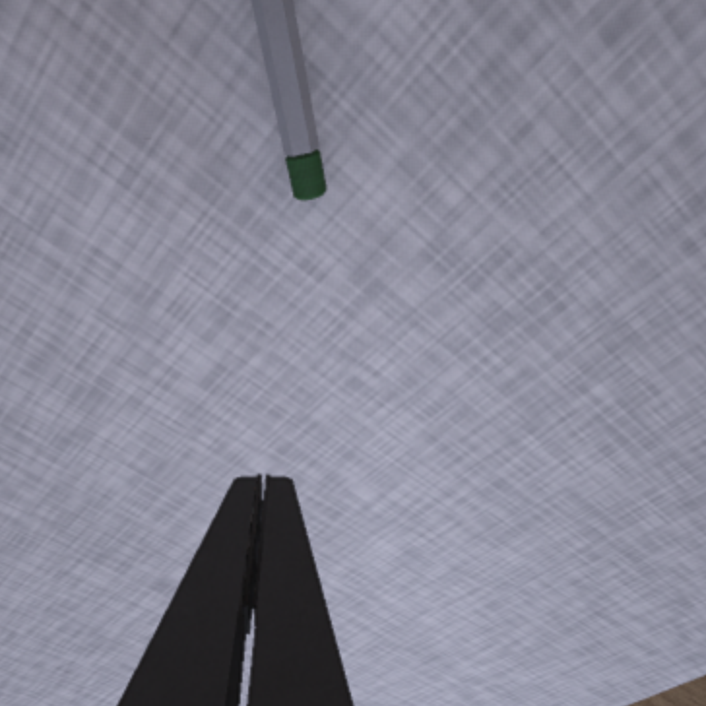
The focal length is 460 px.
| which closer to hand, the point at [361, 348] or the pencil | the point at [361, 348] |
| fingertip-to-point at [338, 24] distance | 11.9 cm |
